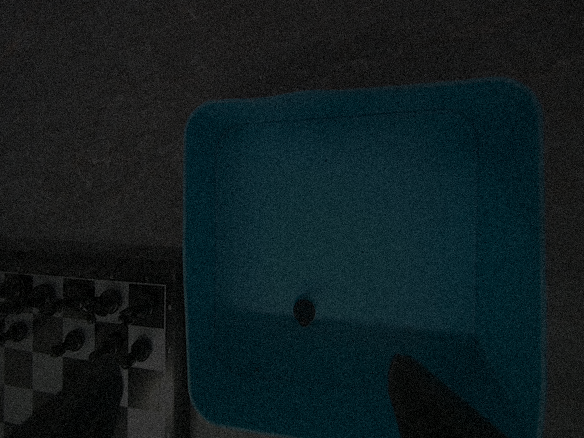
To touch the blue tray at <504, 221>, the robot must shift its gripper 14.3 cm right, 1.1 cm up and 7.6 cm forward.
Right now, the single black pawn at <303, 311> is 11.1 cm from the gripper tips.
